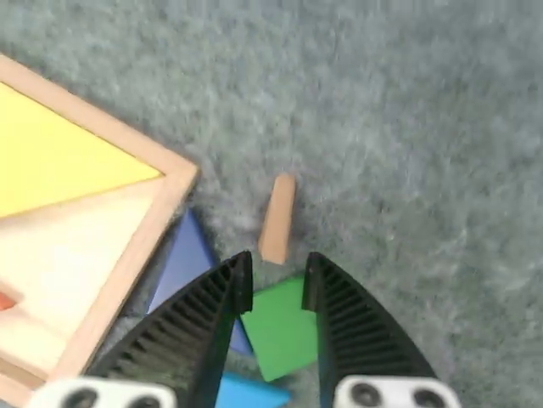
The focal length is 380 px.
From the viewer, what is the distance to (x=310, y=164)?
173 millimetres

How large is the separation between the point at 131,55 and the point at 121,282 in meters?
0.10

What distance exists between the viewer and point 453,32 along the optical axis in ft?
0.58

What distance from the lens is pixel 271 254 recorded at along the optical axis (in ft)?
0.47

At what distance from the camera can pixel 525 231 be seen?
6.97 inches

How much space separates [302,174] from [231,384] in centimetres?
9.5

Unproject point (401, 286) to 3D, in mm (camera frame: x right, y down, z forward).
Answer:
(55, 37, 173)

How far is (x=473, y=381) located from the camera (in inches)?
6.85

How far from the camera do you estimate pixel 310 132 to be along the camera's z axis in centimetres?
17.3

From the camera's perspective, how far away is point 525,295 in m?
0.18

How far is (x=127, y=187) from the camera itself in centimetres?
16.3

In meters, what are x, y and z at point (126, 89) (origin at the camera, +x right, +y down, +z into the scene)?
(-0.068, -0.051, 0.170)

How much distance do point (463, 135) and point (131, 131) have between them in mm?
149

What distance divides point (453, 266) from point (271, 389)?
0.319 feet

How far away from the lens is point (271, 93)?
0.17 m

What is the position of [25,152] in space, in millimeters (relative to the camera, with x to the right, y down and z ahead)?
(-105, -21, 158)

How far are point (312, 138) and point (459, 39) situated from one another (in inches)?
3.26

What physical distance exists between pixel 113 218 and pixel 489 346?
17.7cm
